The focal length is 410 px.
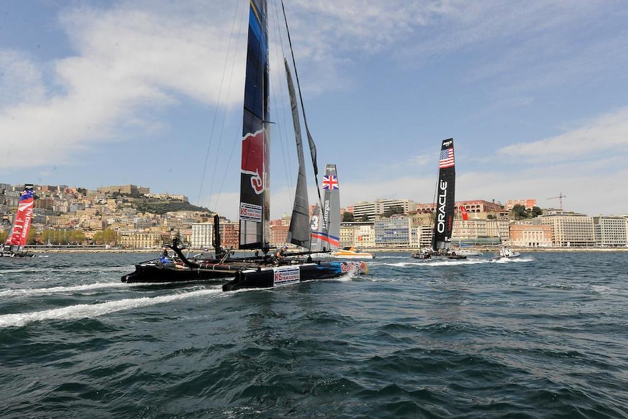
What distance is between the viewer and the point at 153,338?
27.2 feet

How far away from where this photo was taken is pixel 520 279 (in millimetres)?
23906

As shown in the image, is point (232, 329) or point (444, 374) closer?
point (444, 374)

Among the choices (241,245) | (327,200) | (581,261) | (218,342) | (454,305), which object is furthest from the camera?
(581,261)

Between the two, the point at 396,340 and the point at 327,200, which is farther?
the point at 327,200

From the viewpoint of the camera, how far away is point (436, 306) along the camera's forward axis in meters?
13.0

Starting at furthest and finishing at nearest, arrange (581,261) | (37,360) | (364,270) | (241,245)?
(581,261) > (364,270) > (241,245) > (37,360)

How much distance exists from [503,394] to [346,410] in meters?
2.18

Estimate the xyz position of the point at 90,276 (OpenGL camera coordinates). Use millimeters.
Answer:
(-13743, -4110, -25016)

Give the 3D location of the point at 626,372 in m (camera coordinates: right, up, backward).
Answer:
(4.84, -2.52, -6.30)

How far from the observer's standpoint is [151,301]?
12859mm

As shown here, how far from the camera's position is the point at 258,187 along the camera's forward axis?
19.2 meters

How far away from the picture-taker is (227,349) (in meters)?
7.52

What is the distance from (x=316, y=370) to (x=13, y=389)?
13.7 ft

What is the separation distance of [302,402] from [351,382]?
37.6 inches

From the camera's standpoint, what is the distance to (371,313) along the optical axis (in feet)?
38.0

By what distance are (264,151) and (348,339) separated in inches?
516

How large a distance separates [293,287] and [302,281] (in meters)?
1.88

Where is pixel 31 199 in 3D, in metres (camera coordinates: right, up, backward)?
(-35.27, 1.30, -50.81)

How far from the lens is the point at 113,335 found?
8570 mm

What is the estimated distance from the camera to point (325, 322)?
1006 centimetres

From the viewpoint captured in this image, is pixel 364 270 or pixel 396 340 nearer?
pixel 396 340

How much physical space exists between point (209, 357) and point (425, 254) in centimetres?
4359
